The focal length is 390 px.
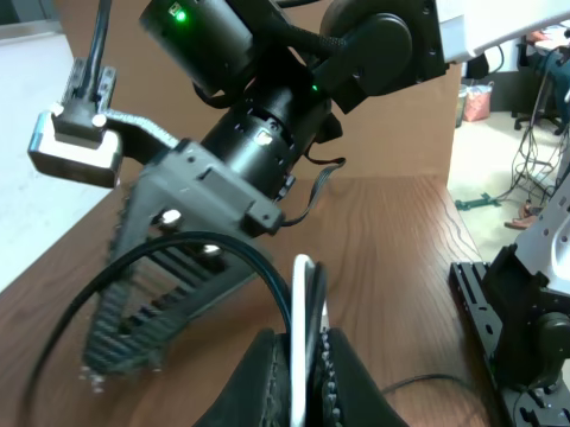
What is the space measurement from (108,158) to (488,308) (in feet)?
1.629

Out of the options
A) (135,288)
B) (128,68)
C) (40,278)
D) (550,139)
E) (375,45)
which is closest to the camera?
(135,288)

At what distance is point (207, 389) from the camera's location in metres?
0.466

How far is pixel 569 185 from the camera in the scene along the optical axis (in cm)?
32.2

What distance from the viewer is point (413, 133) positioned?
2.848 feet

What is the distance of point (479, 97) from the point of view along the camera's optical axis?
379.7cm

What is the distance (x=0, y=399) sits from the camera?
1.585 ft

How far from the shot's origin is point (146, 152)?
0.220 metres

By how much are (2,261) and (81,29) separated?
19.47 inches

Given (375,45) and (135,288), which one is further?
(375,45)

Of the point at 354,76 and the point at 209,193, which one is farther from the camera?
the point at 354,76

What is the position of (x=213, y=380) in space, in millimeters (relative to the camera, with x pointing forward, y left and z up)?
(477, 88, -205)

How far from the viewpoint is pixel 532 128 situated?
10.630ft

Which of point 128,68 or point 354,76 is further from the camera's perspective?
point 128,68

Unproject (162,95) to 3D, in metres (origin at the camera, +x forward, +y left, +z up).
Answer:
(0.877, 0.274, 0.265)

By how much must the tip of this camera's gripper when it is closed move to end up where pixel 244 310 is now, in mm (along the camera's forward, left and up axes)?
(484, 64, -111)

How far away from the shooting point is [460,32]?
216 mm

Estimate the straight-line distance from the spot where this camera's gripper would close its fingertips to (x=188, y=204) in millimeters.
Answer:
87

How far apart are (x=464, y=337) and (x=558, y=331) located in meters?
0.172

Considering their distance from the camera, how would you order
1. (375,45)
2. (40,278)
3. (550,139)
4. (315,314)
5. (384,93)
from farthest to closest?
(550,139)
(40,278)
(384,93)
(375,45)
(315,314)

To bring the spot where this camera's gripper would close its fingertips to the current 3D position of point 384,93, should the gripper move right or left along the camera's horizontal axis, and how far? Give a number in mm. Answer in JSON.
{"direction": "right", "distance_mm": 58}

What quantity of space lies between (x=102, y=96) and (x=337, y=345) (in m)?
0.185

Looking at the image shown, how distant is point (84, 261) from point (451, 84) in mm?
814

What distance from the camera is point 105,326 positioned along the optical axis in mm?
153

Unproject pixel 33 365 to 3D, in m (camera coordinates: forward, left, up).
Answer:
(0.522, 0.333, -0.203)

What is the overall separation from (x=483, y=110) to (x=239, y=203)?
14.304 ft

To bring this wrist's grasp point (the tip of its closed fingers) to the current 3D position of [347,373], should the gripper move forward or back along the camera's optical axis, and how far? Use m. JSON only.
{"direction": "back", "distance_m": 0.024}
